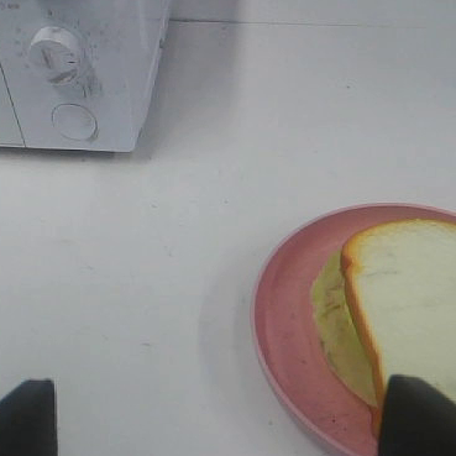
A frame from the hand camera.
Looking at the picture, what's the actual width of the round button near (74, 121), in mm? Return JSON.

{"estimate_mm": 35}

Let me know the depth of the microwave. Use mm. Return JSON.

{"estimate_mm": 463}

